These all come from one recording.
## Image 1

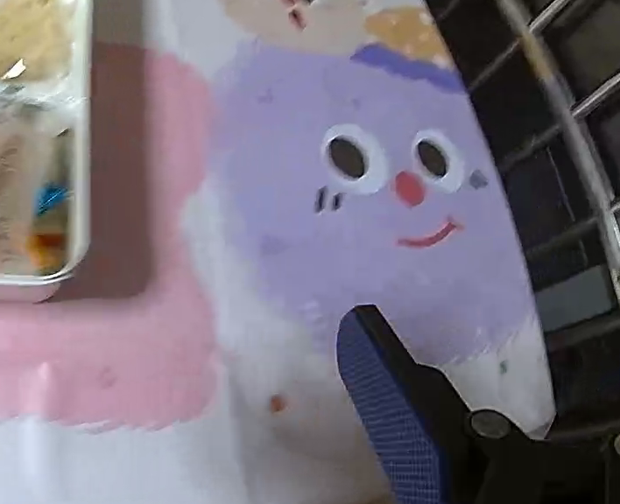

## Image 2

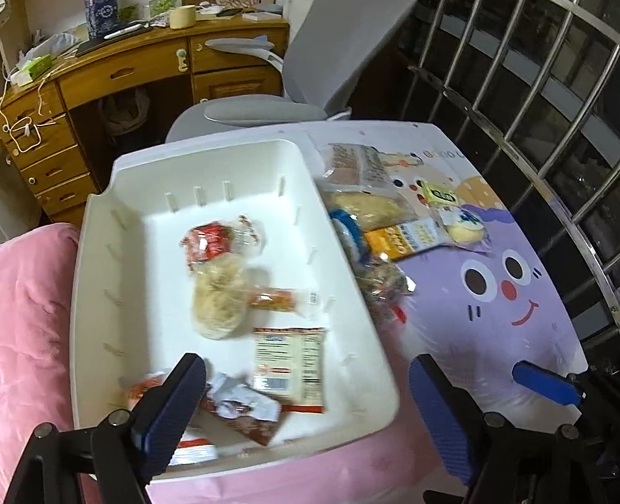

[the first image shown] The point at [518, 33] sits 614 mm from the camera.
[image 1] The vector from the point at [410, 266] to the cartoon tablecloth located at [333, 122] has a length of 142 mm.
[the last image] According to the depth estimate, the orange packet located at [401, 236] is 366 mm from the camera.
